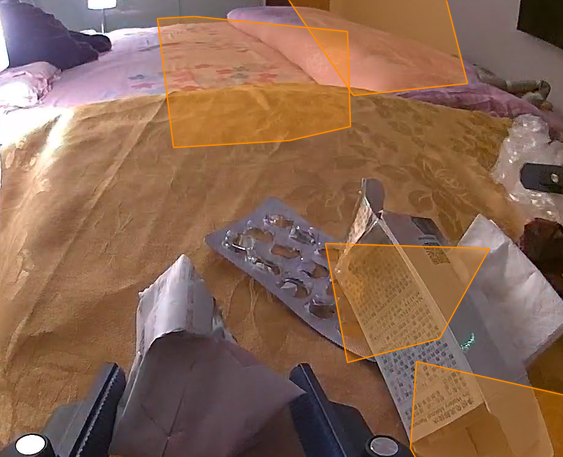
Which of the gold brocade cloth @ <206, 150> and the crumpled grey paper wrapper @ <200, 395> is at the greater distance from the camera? the gold brocade cloth
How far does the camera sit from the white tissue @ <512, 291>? 12.6 cm
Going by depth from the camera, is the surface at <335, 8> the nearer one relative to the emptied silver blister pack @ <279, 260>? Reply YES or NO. NO
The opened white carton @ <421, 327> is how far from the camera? 11.6 cm
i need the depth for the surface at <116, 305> 13.9 cm
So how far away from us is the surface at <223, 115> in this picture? 31.2 cm
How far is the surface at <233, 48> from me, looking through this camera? 129.8 cm
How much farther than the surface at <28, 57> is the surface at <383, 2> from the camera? 209.4 cm
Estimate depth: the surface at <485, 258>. 13.8 cm
